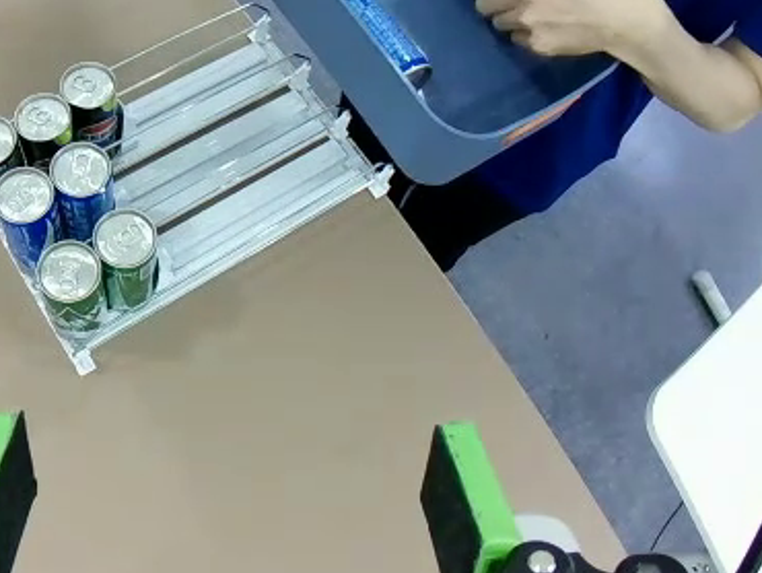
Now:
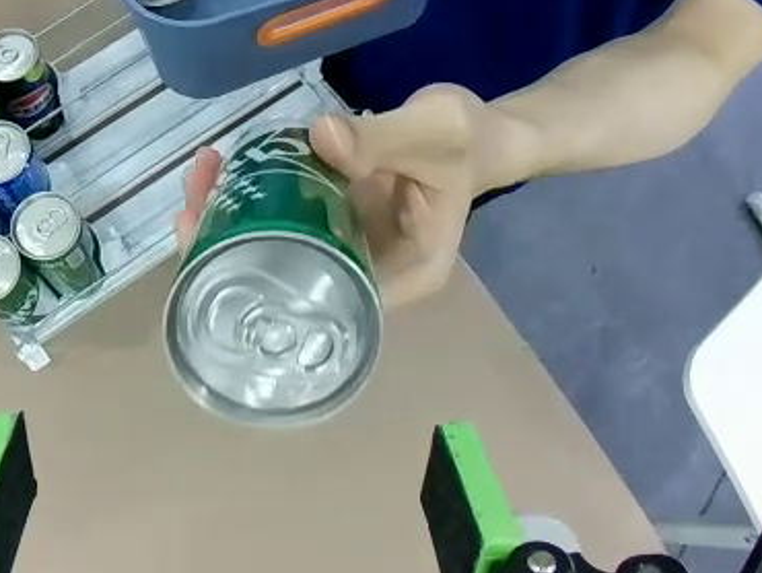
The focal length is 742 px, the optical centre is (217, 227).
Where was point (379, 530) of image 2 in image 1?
[388, 533]
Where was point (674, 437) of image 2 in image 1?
[617, 496]
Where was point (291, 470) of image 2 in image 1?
[312, 477]
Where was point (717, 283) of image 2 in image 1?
[662, 354]
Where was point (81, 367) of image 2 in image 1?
[125, 375]
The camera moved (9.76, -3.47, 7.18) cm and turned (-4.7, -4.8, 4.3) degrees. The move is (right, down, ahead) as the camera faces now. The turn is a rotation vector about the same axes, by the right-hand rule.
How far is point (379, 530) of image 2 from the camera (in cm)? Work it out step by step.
Same point in image 1: (388, 533)
Lens distortion: too large to triangulate
Depth: about 58.0 cm
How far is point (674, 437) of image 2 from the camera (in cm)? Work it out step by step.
Same point in image 1: (617, 496)
Lens distortion: too large to triangulate
Depth: about 148.1 cm
